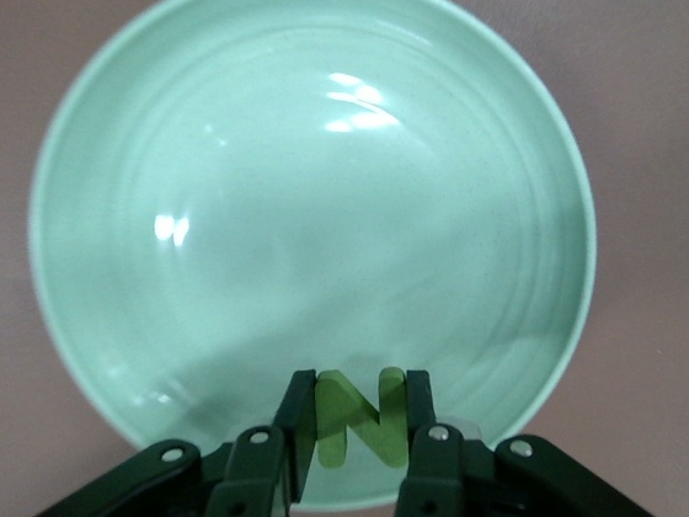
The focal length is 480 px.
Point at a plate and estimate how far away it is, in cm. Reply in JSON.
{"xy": [303, 172], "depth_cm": 18.3}
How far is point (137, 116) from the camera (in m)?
0.17
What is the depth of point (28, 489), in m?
0.21
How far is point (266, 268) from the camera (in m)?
0.19
